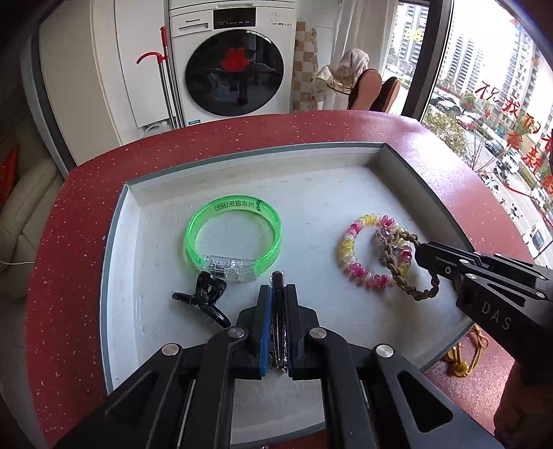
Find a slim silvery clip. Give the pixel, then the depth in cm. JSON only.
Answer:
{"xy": [277, 321], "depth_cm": 11.2}

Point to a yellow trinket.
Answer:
[463, 366]

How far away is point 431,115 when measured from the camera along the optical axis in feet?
10.151

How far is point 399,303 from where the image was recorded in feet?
0.458

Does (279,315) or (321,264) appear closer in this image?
(279,315)

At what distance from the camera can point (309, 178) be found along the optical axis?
21.5 cm

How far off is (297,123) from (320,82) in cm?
73.3

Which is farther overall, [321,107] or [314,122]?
[321,107]

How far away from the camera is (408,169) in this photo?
0.197m

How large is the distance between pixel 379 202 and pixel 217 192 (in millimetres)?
163

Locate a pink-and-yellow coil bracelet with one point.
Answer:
(359, 266)

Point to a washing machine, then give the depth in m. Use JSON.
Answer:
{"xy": [235, 62], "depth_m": 0.754}

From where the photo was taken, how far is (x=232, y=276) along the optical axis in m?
0.142

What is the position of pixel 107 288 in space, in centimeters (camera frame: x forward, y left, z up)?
(10.7, 11.6, -3.6)

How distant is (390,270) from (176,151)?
0.290m

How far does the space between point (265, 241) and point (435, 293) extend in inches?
5.60

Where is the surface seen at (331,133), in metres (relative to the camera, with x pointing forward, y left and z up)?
(0.289, -0.079, 0.156)

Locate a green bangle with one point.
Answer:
(235, 238)

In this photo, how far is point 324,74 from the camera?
0.740 meters

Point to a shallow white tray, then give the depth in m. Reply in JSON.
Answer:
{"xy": [321, 193], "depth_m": 0.202}

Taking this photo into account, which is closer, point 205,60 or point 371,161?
point 371,161

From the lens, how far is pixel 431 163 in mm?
274

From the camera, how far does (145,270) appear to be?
0.487ft
